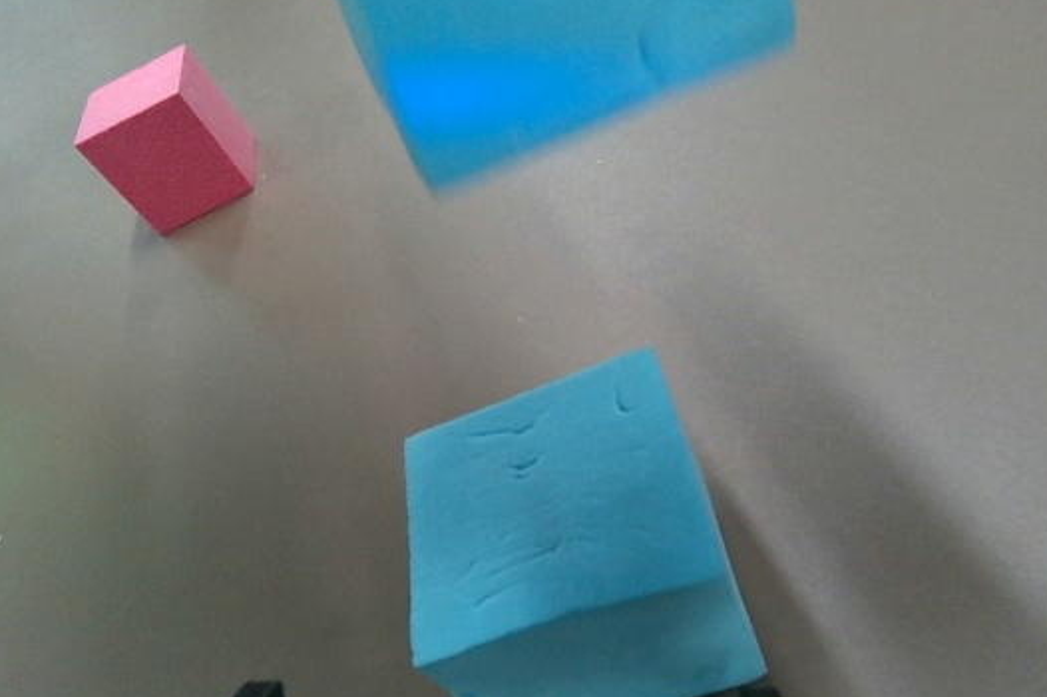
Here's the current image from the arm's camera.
i need the depth for the blue block at (576, 604)
Answer in a sentence.
Answer:
That's 0.148 meters.
Judging by the image, how wide do you think the top block at (164, 136) is? Tell me briefly.
Answer:
0.077 meters or so.
For this image, determine the depth of the top block at (164, 136). Tell me briefly.
Answer:
Approximately 0.388 meters.
